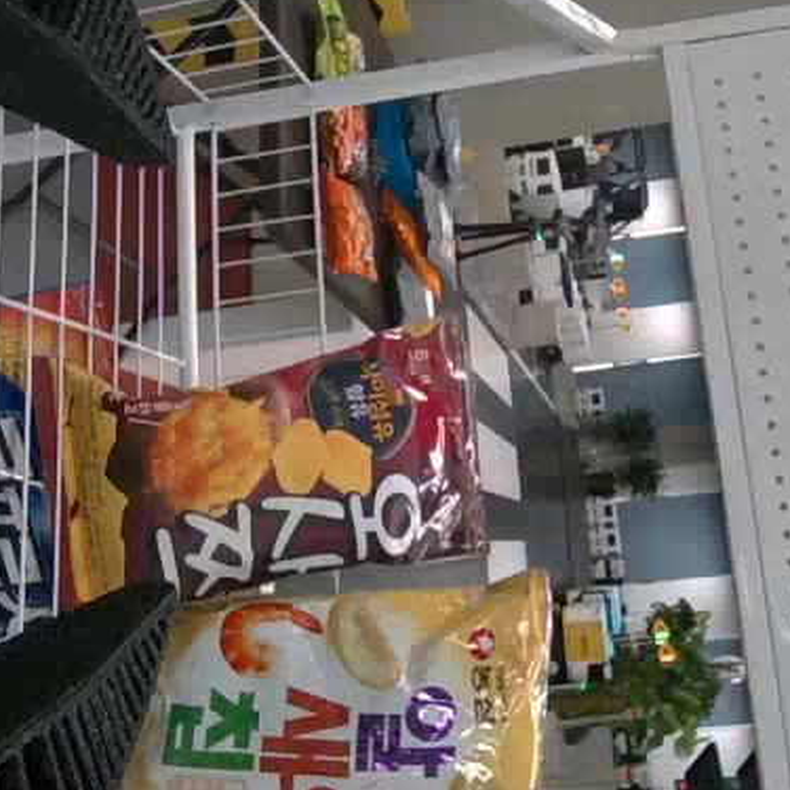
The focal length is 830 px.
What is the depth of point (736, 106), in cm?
52.6
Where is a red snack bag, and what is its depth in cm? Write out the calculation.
Pixel: (333, 460)
Edge pixels: (121, 491), (475, 434)
Span in pixels = sqrt((475 - 121)**2 + (491 - 434)**2) = 359 px
Physical span ~ 21.3 cm
Distance from the camera = focal length * physical span / span in pixels = 830 * 21.3 / 359 = 49.2 cm
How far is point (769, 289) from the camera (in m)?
0.500
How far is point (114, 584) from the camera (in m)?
0.429
